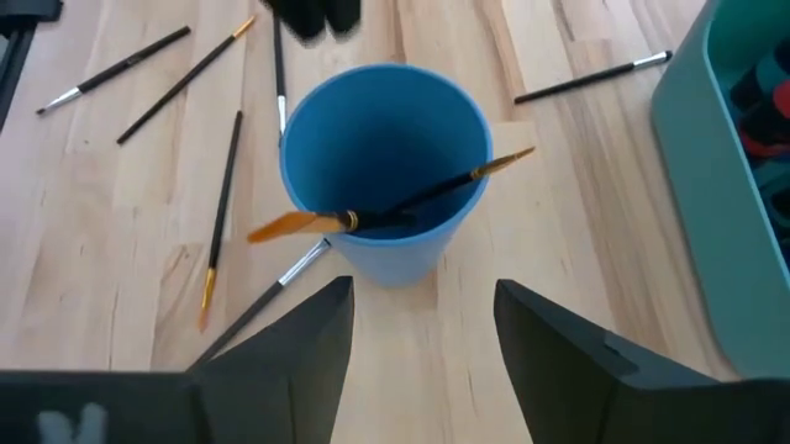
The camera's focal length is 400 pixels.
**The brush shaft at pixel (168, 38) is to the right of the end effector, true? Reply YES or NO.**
NO.

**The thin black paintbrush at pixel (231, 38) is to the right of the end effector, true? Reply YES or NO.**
NO.

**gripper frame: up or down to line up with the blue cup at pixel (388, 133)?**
Up.

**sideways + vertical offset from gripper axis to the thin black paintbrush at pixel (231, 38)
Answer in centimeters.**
15.2 cm to the left and 8.6 cm up.

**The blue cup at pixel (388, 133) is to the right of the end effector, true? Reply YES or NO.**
NO.

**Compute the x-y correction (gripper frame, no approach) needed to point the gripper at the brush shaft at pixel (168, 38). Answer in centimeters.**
20.8 cm to the left and 8.6 cm up.

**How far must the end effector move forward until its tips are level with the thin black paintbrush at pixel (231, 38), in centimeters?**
Roughly 28.7 cm.

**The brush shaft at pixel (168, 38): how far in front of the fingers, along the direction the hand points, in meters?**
Roughly 0.288 m.

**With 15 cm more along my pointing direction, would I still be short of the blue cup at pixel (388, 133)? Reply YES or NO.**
NO.

